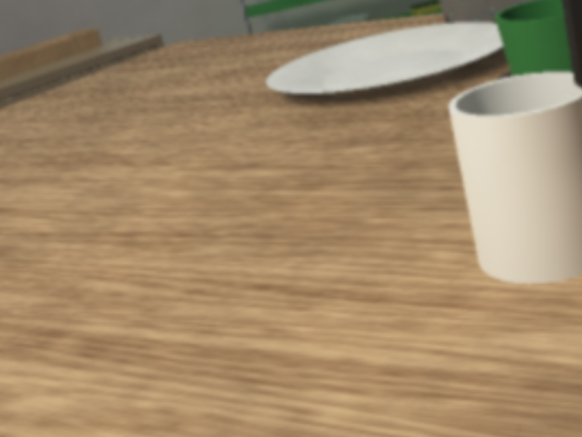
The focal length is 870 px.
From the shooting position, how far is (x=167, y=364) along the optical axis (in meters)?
0.417

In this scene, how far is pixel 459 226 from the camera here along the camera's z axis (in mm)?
473

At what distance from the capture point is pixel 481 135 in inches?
14.76

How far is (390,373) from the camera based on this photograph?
0.358m

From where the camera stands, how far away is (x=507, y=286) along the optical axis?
39.7 cm

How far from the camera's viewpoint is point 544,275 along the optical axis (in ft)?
1.275

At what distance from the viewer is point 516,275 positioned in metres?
0.395

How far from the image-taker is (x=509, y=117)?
363 millimetres
